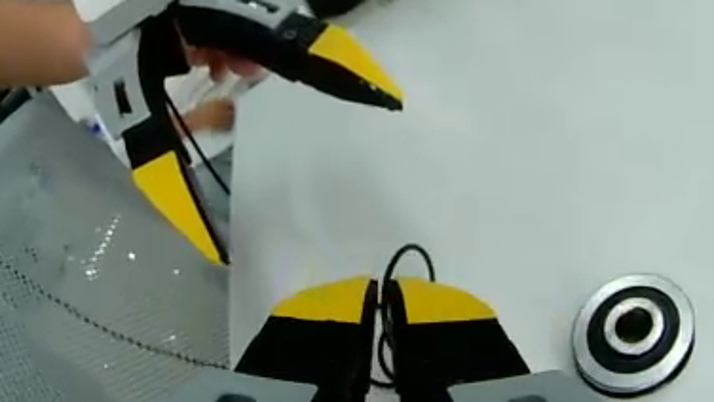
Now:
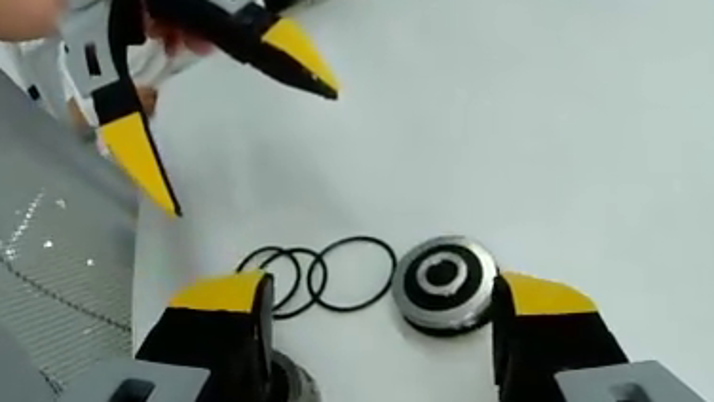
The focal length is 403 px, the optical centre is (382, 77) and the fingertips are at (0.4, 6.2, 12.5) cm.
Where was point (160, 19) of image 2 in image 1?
[199, 44]
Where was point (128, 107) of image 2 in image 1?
[163, 145]
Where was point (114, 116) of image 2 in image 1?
[148, 157]
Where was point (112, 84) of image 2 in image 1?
[145, 121]
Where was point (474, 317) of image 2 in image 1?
[667, 375]
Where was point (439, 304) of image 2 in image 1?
[622, 366]
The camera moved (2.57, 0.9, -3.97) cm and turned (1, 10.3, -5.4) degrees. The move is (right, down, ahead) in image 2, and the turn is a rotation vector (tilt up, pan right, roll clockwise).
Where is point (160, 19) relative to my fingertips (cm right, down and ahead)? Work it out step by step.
Match in image 1: (199, 44)
Lens distortion: too large to triangulate
Depth ≈ 21.3 cm
Right of the camera ≈ -13.3 cm
Down from the camera ≈ -3.5 cm
From the fingertips = (right, down, depth) - fingertips = (-13.3, -3.5, 21.3) - (0.4, 6.2, 12.5) = (-13.7, -9.7, 8.8) cm
Would the fingertips close on that exact spot? no
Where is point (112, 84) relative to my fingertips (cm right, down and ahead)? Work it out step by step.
Match in image 1: (145, 121)
Lens distortion: too large to triangulate
Depth ≈ 15.6 cm
Right of the camera ≈ -12.5 cm
Down from the camera ≈ 0.3 cm
From the fingertips = (right, down, depth) - fingertips = (-12.5, 0.3, 15.6) - (0.4, 6.2, 12.5) = (-12.9, -5.9, 3.1) cm
Would the fingertips close on that exact spot? no
